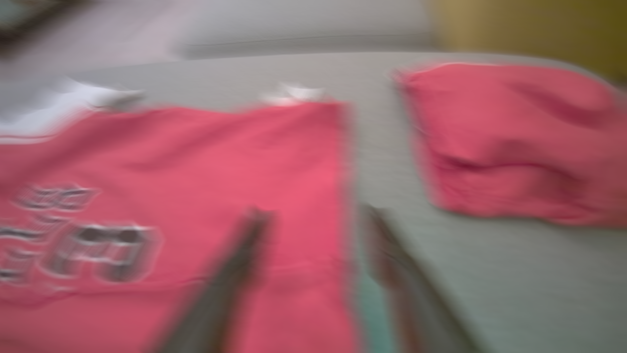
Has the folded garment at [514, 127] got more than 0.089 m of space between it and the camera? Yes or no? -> yes
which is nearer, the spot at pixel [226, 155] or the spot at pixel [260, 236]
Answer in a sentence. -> The spot at pixel [260, 236] is nearer.
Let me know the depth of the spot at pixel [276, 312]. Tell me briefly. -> 0.133 m or so.
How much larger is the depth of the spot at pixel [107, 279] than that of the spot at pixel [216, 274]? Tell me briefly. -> 0.080 m farther.
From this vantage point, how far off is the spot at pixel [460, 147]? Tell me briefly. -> Depth: 0.170 m.
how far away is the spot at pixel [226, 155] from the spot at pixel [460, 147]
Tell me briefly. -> Estimated: 0.177 m.
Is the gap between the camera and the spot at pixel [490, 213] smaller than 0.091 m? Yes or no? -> no
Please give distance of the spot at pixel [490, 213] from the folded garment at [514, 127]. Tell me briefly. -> 0.059 m or so.
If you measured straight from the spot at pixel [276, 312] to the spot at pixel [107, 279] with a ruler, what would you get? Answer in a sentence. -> The distance is about 0.117 m.
